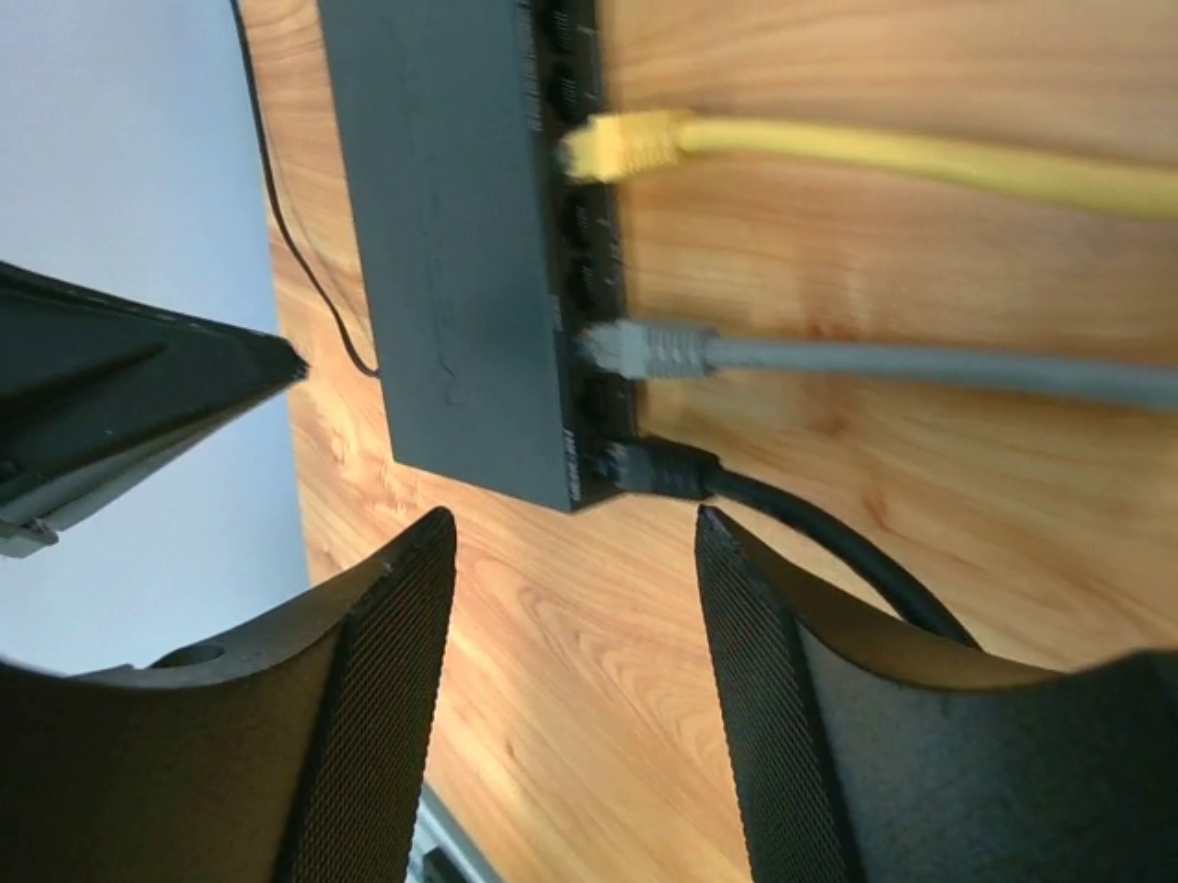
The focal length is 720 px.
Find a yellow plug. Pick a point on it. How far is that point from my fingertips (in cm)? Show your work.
Where the fingertips would meet: at (575, 536), depth ≈ 14.9 cm
Yellow plug: at (612, 148), depth ≈ 15.3 cm
Forward = object depth - fingertip depth = 15.3 - 14.9 = 0.4 cm
Right of the fingertips ≈ 0.8 cm
Down from the fingertips ≈ -8.3 cm
Distance = sqrt(forward^2 + right^2 + down^2) = sqrt(0.4^2 + 0.8^2 + (-8.3)^2) = 8.3 cm
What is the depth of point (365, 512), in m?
0.354
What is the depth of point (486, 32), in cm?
16.4
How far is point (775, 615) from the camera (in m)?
0.093
